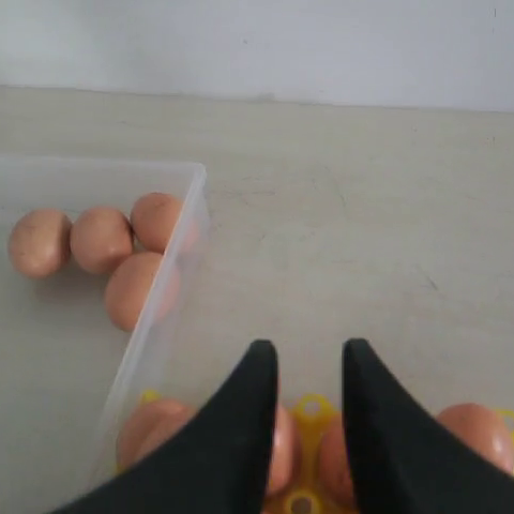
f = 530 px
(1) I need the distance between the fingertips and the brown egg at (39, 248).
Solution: 31.1 cm
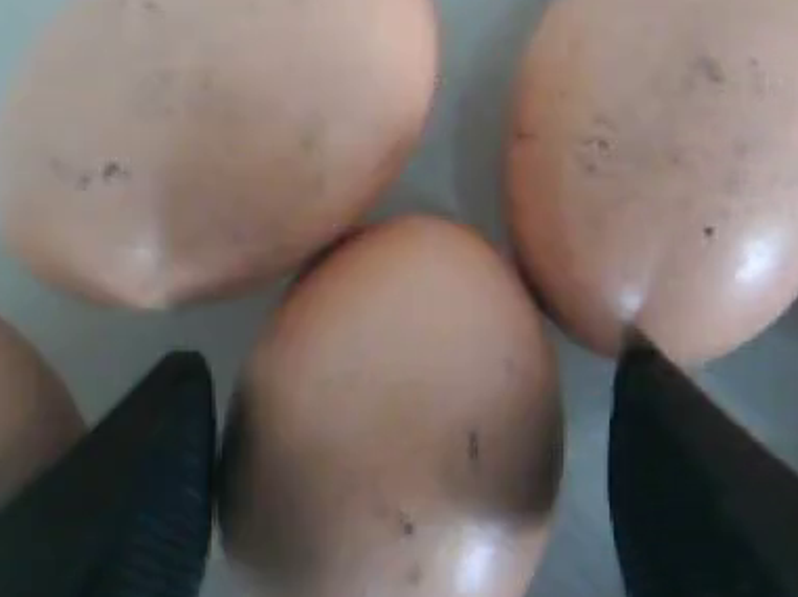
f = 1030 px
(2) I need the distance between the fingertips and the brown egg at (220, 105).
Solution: 4.4 cm
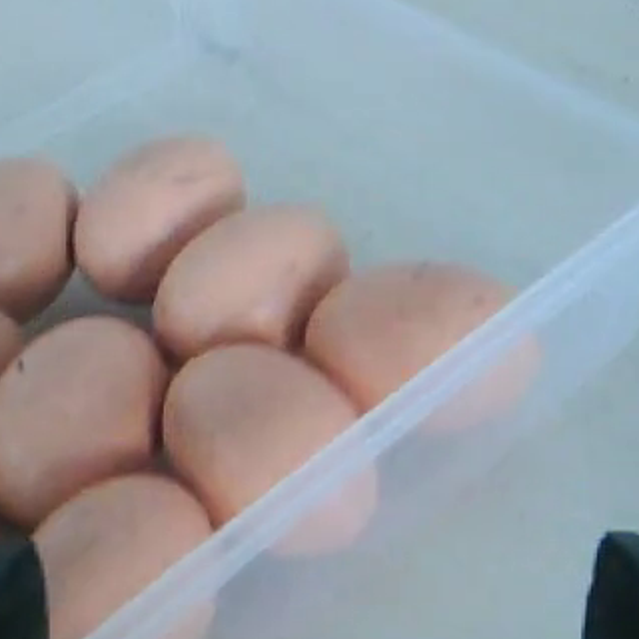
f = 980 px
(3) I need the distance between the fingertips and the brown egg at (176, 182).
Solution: 18.1 cm
